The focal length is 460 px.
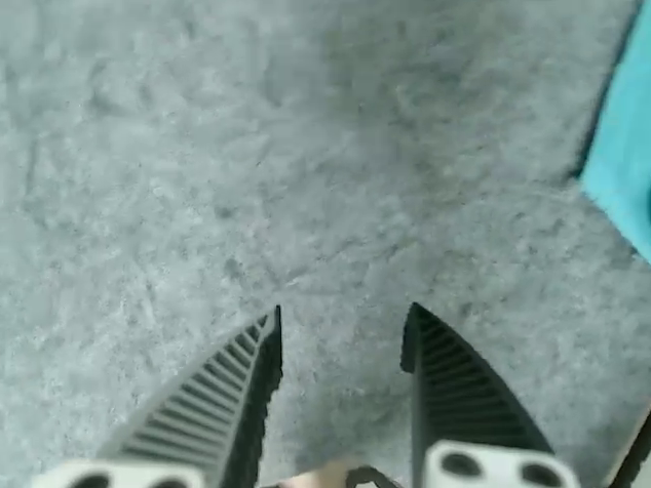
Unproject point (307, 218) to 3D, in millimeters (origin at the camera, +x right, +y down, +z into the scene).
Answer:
(-9, -12, 223)

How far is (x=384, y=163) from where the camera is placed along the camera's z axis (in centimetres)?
21.9

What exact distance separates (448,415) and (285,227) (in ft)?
0.487

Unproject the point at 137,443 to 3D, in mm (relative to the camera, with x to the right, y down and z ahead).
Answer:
(-32, 34, 80)

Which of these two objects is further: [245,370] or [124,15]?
[124,15]

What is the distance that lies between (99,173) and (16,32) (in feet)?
0.222

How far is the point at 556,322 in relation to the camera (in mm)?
242

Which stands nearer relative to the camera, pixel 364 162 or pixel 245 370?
pixel 245 370

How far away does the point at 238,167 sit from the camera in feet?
0.710

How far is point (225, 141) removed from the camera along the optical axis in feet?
0.701

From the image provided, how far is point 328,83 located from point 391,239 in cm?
7.9

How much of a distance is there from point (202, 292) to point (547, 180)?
17.6cm

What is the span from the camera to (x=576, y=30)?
0.681 ft

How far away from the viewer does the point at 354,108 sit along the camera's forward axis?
212 mm

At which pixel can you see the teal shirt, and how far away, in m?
(628, 152), 0.217 m

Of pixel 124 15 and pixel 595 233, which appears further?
pixel 595 233

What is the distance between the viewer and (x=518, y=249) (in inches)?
9.11

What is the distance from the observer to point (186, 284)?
0.750 ft
